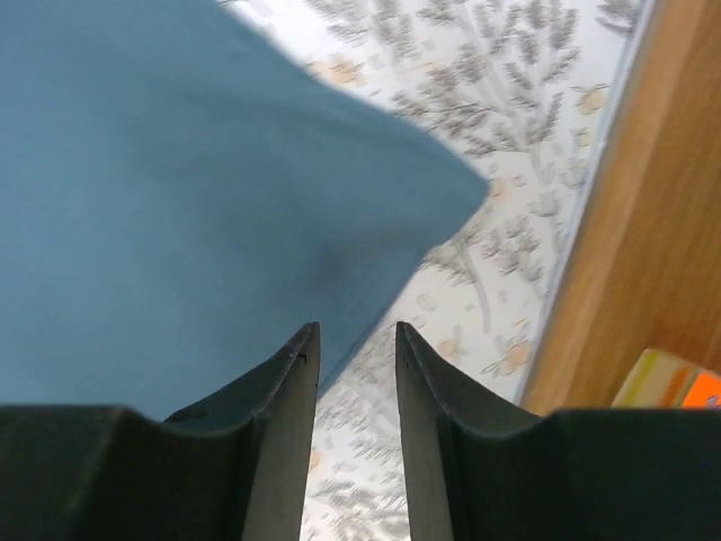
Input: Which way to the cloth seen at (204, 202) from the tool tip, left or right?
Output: left
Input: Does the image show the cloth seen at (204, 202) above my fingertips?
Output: yes
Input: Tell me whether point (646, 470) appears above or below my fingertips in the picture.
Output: below
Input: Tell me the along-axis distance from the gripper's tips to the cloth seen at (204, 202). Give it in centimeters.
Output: 8.4
